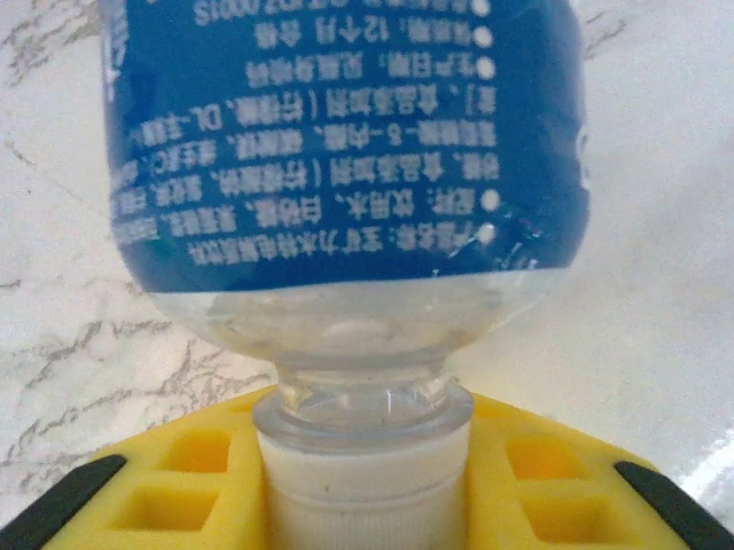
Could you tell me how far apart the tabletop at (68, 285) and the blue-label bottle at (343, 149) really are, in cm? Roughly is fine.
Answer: 9 cm.
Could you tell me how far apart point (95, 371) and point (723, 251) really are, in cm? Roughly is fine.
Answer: 14 cm.
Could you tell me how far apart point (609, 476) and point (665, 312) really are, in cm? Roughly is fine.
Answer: 5 cm.
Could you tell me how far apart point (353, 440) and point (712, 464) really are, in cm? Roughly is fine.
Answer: 9 cm.
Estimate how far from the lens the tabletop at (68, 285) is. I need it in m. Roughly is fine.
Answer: 0.11 m.
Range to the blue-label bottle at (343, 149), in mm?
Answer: 52 mm.
